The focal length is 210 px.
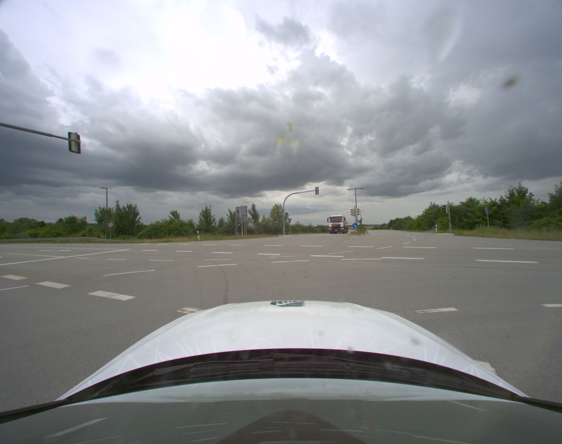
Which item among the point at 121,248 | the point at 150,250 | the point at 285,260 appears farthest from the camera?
the point at 121,248

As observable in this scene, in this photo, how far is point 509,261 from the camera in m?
6.83

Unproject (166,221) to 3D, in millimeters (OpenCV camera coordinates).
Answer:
(-17943, 141, 31970)

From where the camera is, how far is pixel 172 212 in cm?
3258

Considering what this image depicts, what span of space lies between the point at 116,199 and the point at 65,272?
3263 centimetres

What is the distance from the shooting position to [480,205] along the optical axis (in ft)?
83.4

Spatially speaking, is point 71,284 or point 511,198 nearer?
point 71,284

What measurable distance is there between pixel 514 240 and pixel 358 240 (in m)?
8.89

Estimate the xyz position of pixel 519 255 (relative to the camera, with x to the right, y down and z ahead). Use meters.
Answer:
(8.74, 1.27, 7.83)

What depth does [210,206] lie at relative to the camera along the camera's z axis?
35250 millimetres

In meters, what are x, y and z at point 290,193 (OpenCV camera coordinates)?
(0.78, -3.84, 30.36)

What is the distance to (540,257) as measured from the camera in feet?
23.8

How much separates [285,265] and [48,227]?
64157 mm

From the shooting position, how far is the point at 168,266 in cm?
830

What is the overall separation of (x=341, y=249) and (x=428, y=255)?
13.1 feet

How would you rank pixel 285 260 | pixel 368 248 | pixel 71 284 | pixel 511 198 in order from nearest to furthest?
pixel 71 284
pixel 285 260
pixel 368 248
pixel 511 198

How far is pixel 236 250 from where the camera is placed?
12708 mm

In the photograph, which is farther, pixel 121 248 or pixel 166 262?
pixel 121 248

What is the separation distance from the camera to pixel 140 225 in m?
33.9

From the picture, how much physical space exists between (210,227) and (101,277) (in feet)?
90.3

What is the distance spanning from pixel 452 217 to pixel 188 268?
32652 mm

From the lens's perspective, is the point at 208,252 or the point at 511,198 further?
the point at 511,198

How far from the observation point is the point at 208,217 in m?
34.0
